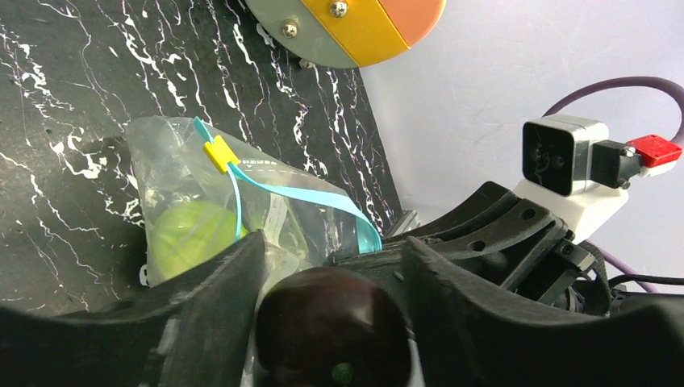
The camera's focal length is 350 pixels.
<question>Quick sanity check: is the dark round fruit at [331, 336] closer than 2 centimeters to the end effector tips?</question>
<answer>No</answer>
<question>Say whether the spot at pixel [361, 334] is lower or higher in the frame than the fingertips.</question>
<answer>Lower</answer>
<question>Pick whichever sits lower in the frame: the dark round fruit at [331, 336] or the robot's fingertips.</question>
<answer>The dark round fruit at [331, 336]</answer>
